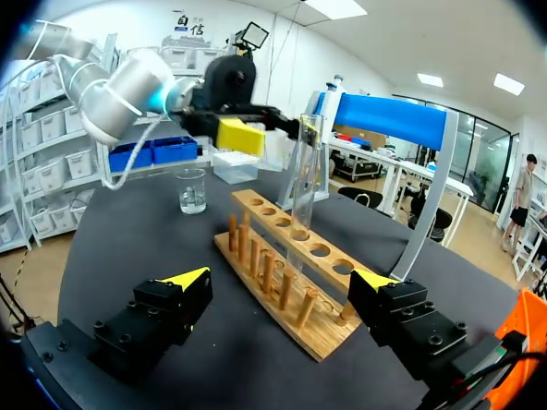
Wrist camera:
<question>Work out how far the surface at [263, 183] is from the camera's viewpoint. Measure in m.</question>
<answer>About 0.581m from the camera.</answer>
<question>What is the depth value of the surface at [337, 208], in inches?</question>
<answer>Somewhere near 18.5in.</answer>
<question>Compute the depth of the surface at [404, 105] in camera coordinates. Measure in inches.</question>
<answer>Roughly 9.0in from the viewpoint.</answer>
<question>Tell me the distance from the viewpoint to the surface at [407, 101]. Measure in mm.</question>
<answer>About 3956mm from the camera.</answer>
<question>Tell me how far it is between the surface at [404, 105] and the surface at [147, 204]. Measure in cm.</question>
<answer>About 57.0cm.</answer>
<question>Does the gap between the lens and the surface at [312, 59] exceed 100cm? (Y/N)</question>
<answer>Y</answer>
